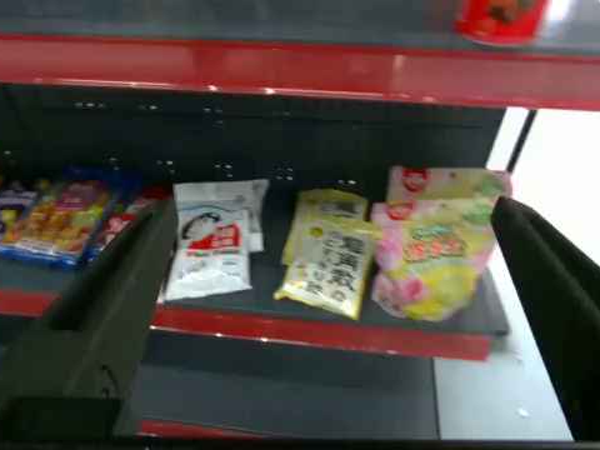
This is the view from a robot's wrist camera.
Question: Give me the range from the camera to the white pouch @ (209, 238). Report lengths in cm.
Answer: 70.4

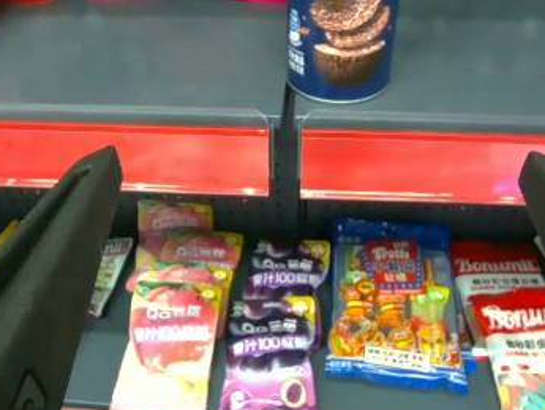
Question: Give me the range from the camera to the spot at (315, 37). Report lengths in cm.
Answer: 28.2

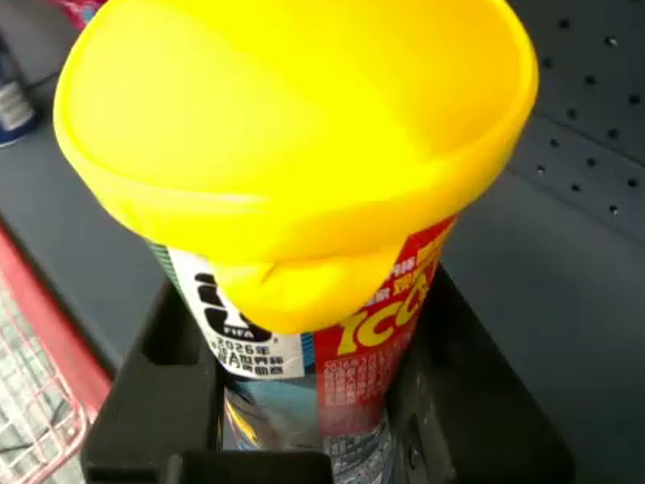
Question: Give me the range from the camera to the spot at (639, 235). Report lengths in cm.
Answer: 34.3

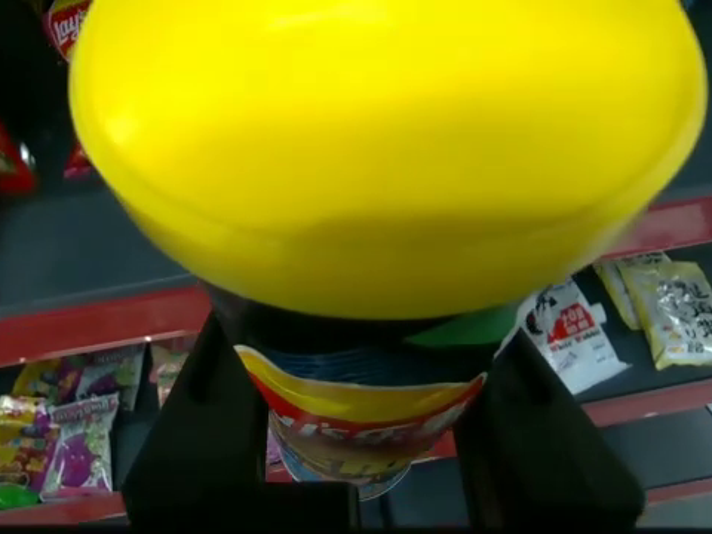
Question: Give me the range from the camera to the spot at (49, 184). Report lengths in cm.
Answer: 46.8

